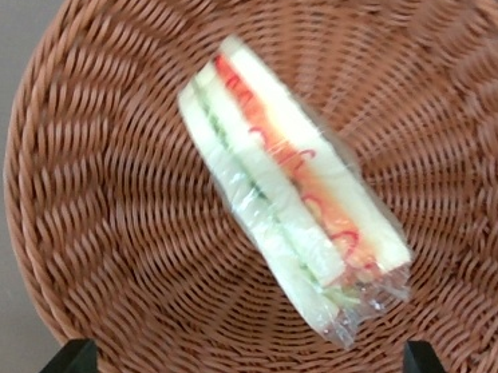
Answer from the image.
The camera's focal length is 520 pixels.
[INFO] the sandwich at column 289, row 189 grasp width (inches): 2.1
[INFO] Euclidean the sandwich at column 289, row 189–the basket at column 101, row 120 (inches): 5.3
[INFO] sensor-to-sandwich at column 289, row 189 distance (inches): 8.4
